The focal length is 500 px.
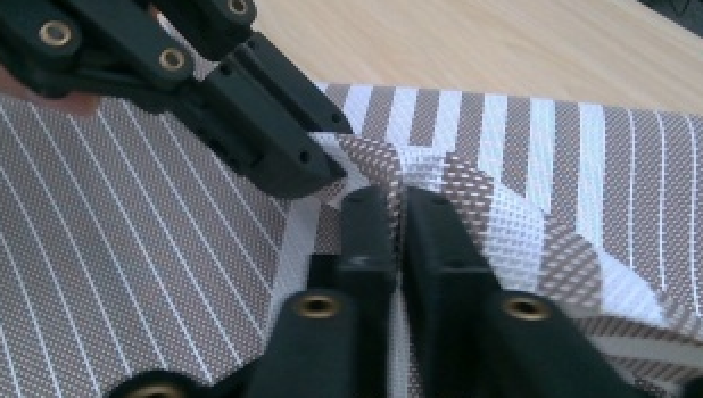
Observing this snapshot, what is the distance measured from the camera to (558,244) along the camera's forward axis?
99 mm

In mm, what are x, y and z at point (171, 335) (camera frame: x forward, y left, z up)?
(206, 75, -57)

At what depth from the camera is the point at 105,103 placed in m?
0.28

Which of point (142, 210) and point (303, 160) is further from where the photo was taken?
point (142, 210)

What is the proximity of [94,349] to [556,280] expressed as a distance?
185mm

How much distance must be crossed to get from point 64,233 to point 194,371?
0.317 ft

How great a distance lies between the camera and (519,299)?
0.07 metres

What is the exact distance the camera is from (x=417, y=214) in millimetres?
89

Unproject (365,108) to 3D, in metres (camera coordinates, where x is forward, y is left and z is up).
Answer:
(0.283, -0.008, 0.052)

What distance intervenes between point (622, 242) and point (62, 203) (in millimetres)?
274

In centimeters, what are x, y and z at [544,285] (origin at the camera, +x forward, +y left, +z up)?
(9.9, -3.8, -1.7)

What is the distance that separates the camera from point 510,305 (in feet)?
0.22

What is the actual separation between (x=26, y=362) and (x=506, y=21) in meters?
0.33

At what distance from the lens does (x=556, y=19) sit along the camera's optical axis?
1.110ft

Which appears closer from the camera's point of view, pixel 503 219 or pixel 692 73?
pixel 503 219

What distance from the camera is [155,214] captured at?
239 mm

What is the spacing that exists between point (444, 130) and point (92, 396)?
0.687 ft

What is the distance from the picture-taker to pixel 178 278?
221 mm

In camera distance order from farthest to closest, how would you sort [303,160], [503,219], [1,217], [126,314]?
[1,217]
[126,314]
[303,160]
[503,219]

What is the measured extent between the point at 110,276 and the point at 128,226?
0.086ft

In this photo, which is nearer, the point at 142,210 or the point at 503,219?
the point at 503,219

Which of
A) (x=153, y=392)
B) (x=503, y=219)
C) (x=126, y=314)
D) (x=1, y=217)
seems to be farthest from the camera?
(x=1, y=217)

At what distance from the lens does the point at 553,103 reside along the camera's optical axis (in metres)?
0.29
